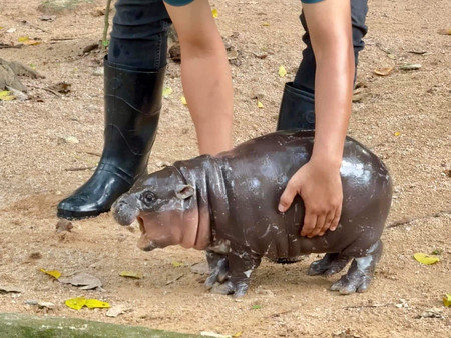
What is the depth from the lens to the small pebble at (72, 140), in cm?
434.0
